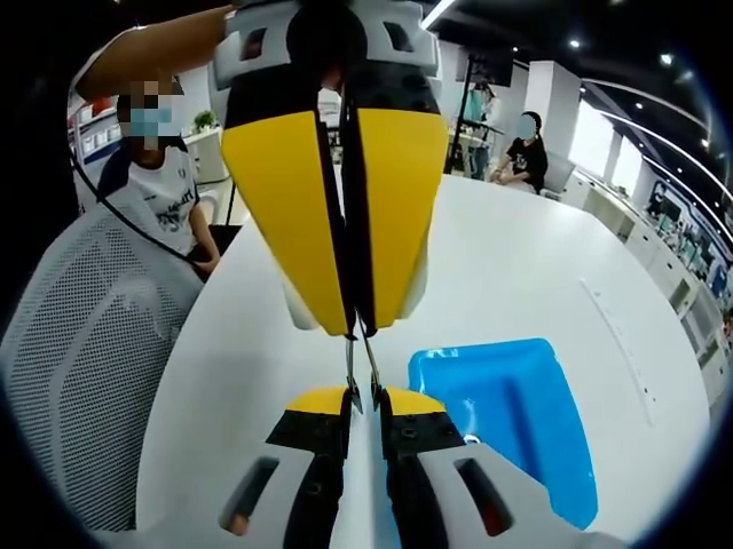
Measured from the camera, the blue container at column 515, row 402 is 16.0cm away.
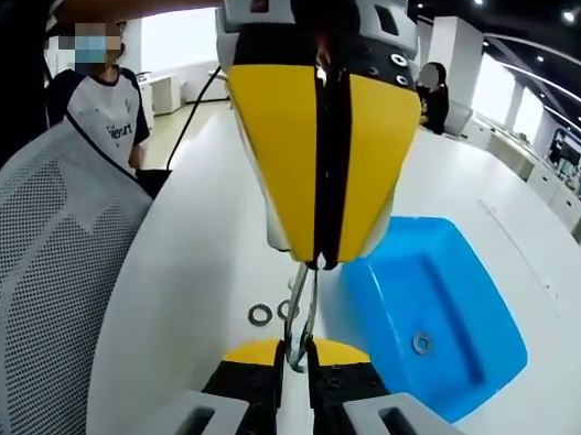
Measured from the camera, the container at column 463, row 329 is 15.1cm away.
